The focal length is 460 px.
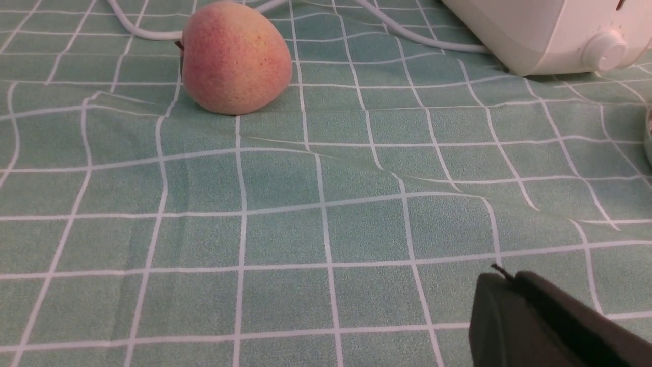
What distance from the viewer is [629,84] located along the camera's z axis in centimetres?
42.0

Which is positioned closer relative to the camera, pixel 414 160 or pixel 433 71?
pixel 414 160

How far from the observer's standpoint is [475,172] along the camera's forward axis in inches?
12.48

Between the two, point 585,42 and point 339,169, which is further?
point 585,42

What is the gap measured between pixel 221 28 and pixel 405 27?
0.236 m

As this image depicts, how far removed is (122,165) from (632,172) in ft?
1.142

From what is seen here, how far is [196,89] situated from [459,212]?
18.5 centimetres

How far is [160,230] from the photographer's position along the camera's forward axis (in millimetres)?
253

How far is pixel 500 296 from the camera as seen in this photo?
0.322 feet

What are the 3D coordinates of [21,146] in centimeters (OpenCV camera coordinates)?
(-18.6, -2.6, 27.9)

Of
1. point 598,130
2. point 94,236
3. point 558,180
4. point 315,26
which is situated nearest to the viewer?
point 94,236

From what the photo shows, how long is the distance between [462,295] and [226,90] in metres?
0.191

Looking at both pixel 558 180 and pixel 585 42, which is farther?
pixel 585 42

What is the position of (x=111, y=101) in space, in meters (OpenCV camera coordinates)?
(-0.139, -0.056, 0.296)

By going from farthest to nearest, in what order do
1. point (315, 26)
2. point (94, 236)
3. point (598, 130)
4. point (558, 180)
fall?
point (315, 26) → point (598, 130) → point (558, 180) → point (94, 236)

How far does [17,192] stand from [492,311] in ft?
0.880

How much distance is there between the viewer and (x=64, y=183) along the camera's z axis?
10.57 inches

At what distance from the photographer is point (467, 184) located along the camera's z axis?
30.8cm

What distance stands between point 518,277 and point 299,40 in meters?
0.359

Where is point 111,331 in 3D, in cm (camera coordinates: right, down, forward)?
(-9.8, 6.5, 21.0)

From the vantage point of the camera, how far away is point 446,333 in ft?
0.743

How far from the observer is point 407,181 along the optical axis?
0.911ft

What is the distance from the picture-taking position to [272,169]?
273mm
